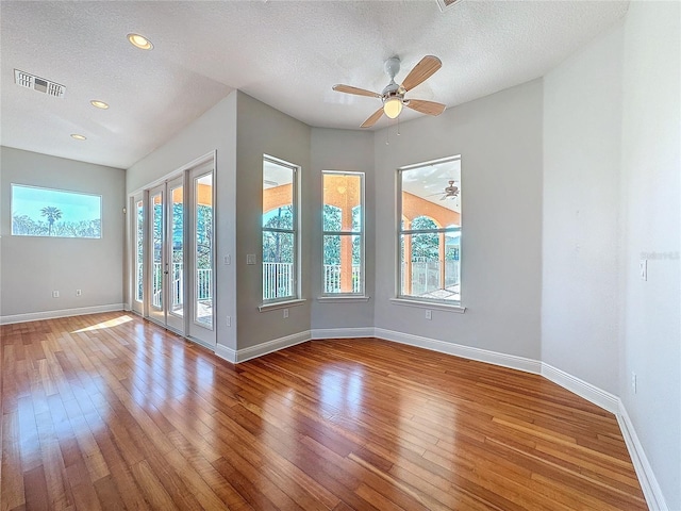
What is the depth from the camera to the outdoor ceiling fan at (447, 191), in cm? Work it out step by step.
Opposite edges: (432, 196), (453, 179)
True size across the view ~ 32.9 cm
Size in the image = sqrt((453 - 432)**2 + (196 - 179)**2) = 27 px
Focal length ~ 290 px
Depth = focal length * true size / size in the image = 290 * 32.9 / 27 = 353.4 cm
